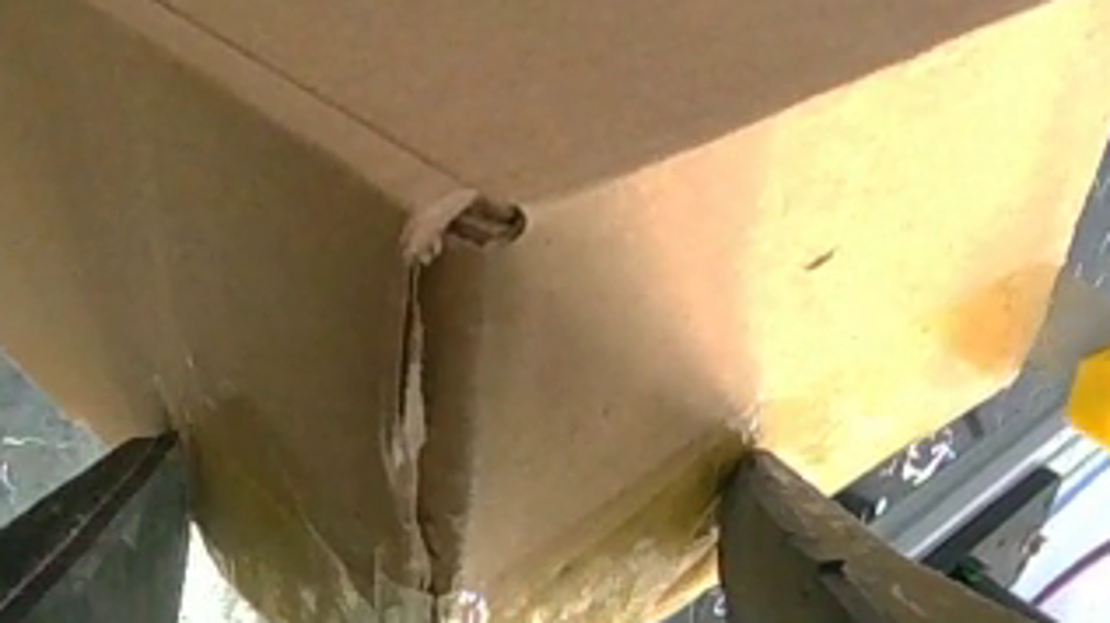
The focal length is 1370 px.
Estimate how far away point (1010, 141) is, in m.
0.146
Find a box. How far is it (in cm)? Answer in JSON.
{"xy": [481, 152], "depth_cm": 10.2}
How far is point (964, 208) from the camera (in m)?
0.146
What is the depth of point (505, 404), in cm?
10.4
